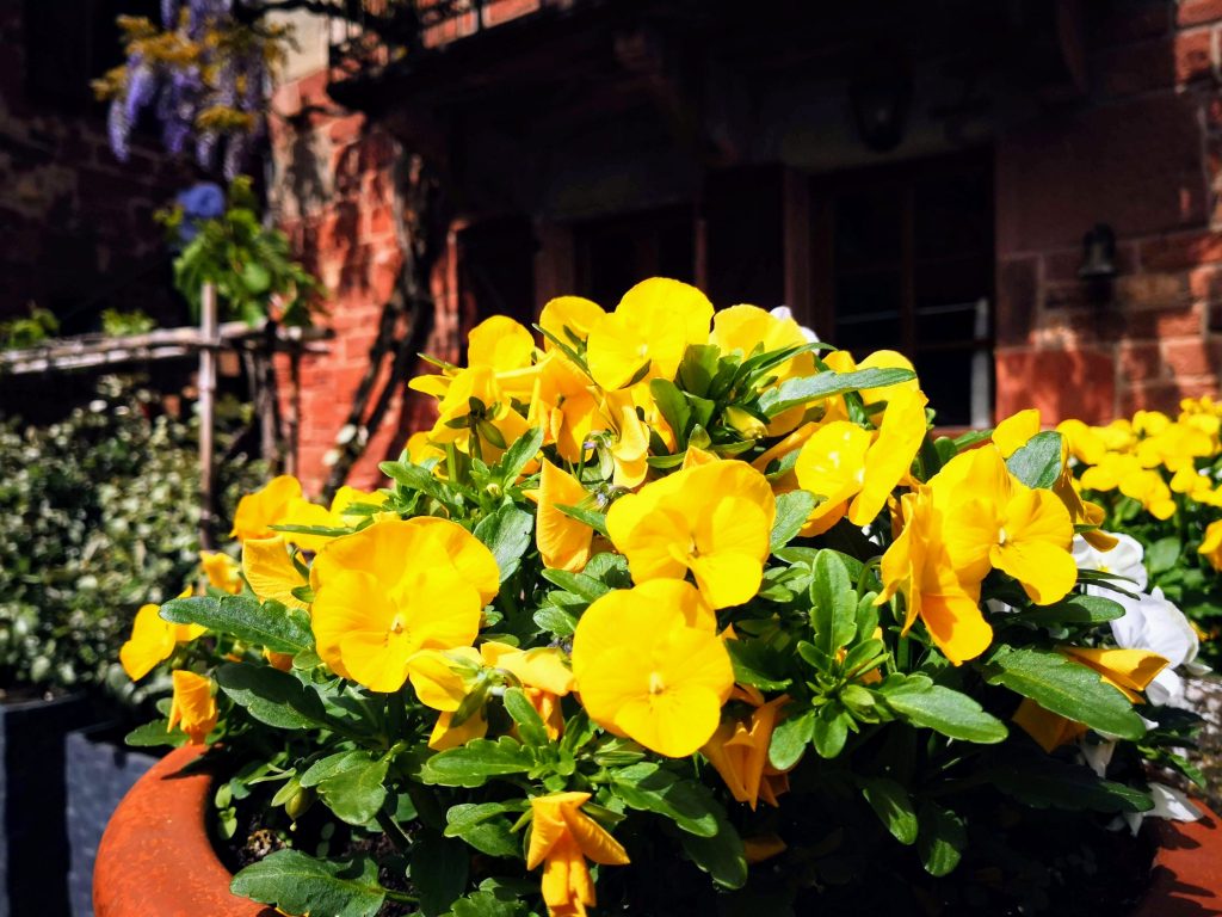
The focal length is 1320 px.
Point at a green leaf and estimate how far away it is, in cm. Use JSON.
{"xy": [1063, 785], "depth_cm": 43.2}
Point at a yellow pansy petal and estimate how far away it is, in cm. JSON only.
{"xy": [560, 524], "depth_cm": 42.2}
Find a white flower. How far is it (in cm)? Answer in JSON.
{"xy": [1158, 639], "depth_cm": 50.0}
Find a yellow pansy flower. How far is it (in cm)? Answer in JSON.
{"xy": [399, 596], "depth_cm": 40.0}
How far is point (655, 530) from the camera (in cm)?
37.8
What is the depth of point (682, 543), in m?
0.380
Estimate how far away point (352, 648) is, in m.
0.393
